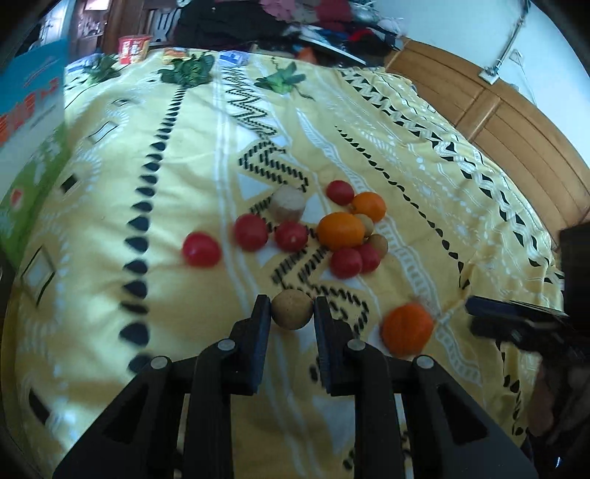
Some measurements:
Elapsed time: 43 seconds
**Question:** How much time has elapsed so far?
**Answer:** 43 seconds have elapsed.

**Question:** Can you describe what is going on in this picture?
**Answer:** A black two-fingered gripper is holding a small round tan item above a bed covered with a patterned cloth. Several red, orange and tan round items are scattered on the cloth, with green leafy plant-like things farther back. A curved wooden headboard stands on the right, and a pile of dark and colorful things sits beyond the bed.

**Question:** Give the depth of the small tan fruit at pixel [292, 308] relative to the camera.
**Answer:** That's 11.4 cm.

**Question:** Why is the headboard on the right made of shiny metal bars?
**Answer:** It isn't metal bars; the headboard looks like brown wooden panels.

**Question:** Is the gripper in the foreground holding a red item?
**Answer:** No, the item between its fingers is tan.

